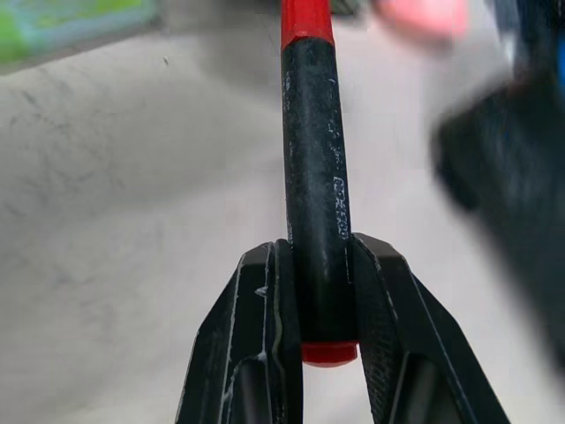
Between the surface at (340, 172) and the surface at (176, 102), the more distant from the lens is the surface at (176, 102).
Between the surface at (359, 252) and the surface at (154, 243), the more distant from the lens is the surface at (154, 243).
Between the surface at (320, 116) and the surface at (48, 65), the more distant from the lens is the surface at (48, 65).
